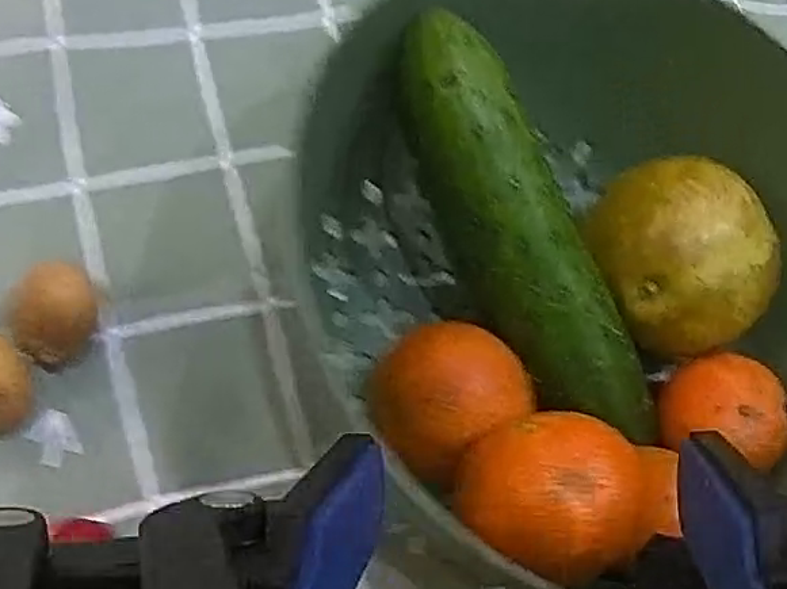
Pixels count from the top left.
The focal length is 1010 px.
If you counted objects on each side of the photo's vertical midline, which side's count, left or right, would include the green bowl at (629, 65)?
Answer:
Right.
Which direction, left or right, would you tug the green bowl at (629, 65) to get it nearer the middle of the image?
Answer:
Left.
